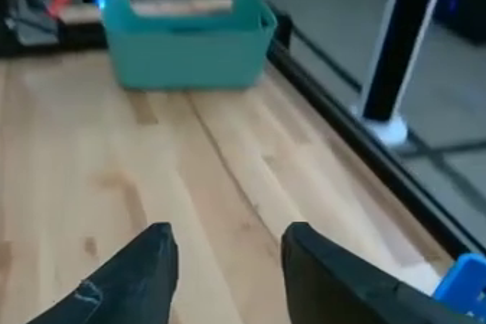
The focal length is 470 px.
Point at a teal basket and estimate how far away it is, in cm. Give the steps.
Position in the image: (175, 52)
Opposite edges: (107, 41), (270, 41)
Span in pixels = 270 − 107 = 163 px
Physical span ≈ 18.5 cm
Depth = focal length × physical span / span in pixels = 470 × 18.5 / 163 = 53.3 cm
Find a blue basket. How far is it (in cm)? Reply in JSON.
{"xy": [479, 291], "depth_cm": 29.8}
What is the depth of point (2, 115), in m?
0.519
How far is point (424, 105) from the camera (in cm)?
221.2
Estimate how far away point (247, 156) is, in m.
0.472
